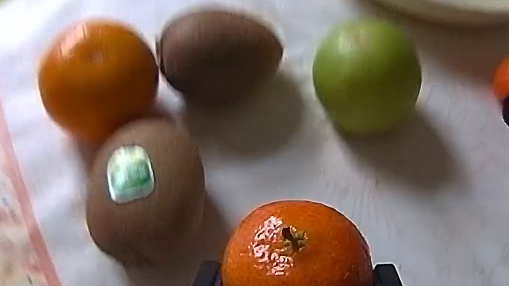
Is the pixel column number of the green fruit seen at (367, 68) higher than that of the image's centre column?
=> yes
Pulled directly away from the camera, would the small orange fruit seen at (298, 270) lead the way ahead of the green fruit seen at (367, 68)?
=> no
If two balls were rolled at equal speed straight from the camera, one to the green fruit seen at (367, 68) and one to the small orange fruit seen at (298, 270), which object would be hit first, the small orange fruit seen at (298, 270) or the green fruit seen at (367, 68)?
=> the small orange fruit
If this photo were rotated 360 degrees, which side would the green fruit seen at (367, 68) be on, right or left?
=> right
